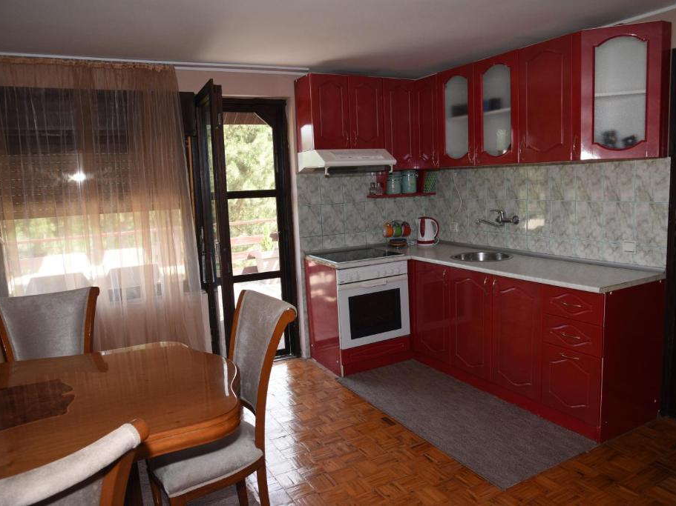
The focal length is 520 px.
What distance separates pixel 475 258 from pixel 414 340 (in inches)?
32.9

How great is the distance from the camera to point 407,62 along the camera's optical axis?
3969mm

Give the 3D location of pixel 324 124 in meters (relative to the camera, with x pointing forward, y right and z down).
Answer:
(3.99, -0.10, -0.99)

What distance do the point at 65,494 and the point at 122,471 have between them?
0.13 m

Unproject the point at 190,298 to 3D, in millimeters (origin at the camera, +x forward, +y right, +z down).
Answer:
(3833, -1089, 340)

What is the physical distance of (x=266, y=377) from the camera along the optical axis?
2086mm

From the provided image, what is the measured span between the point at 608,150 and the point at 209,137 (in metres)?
2.44

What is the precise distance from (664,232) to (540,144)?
888 mm

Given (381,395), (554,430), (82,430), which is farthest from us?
(381,395)

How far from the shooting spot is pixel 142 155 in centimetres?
361

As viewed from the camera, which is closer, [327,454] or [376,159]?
[327,454]

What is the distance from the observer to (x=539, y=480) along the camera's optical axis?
8.31 ft

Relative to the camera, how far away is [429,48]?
3.57m

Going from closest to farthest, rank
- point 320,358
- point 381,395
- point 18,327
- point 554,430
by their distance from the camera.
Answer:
point 18,327
point 554,430
point 381,395
point 320,358

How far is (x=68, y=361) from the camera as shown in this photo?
7.27ft

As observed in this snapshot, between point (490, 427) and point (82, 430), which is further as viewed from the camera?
point (490, 427)

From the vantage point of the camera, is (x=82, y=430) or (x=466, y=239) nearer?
(x=82, y=430)

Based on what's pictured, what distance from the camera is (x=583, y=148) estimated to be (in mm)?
3033

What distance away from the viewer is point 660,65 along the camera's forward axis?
277 centimetres

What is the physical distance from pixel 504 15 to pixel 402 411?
2.48 metres

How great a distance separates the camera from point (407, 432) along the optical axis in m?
3.10

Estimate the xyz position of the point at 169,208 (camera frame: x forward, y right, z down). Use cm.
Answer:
(372, -120, -32)

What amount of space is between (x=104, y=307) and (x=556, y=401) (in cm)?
300
